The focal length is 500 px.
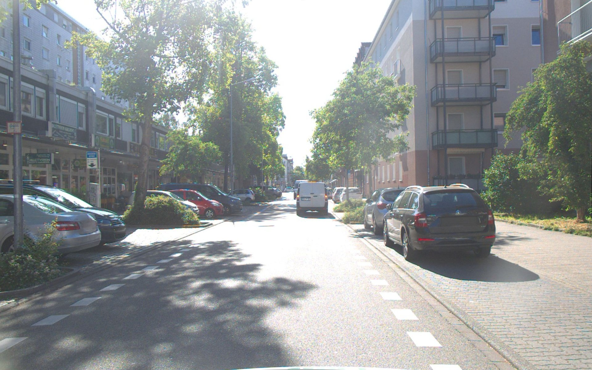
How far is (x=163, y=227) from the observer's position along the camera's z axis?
21.2 m

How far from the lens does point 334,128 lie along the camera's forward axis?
70.4ft

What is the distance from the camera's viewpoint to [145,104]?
20.4 m

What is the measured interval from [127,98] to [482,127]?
2334 cm

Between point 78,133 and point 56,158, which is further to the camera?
point 56,158

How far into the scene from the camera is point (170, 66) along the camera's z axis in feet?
65.4

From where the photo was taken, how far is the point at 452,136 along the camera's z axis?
104 ft

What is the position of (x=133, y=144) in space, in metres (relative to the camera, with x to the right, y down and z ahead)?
(-11.35, -2.44, 33.74)

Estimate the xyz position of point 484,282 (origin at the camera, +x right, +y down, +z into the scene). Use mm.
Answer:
(2890, 1499, 7817)

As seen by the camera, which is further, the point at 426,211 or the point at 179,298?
the point at 426,211

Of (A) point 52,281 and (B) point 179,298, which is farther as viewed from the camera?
(A) point 52,281

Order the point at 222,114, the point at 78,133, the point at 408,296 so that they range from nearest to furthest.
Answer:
the point at 408,296, the point at 78,133, the point at 222,114

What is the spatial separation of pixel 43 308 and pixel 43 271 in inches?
61.0

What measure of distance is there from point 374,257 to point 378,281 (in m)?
2.94

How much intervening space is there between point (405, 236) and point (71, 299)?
6.50 metres

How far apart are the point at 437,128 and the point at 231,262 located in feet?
84.8

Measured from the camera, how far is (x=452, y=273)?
28.4ft

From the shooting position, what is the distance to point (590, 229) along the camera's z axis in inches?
551

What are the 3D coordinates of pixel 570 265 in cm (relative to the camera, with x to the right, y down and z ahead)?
(482, 142, 889)

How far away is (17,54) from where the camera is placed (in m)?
8.60

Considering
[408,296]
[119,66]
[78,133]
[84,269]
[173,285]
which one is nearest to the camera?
[408,296]

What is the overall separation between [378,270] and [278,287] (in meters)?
2.37

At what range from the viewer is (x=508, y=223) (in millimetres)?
17665
